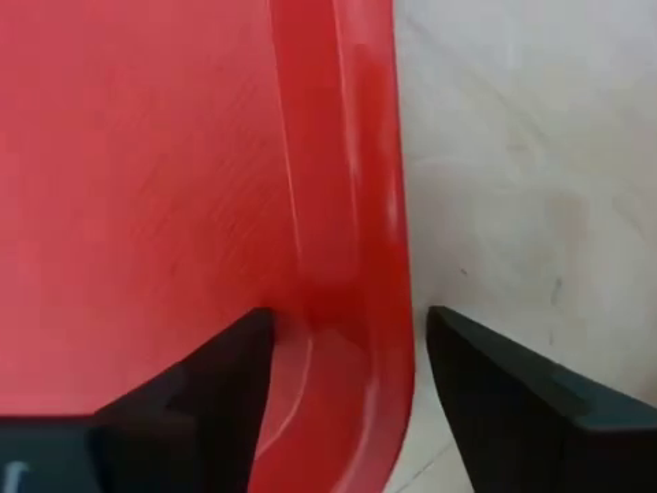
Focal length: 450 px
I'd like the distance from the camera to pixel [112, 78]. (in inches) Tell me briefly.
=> Roughly 3.8 inches.
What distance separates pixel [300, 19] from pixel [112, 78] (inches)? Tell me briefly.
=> Around 1.7 inches, point to point.
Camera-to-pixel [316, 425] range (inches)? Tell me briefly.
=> Depth: 4.5 inches.
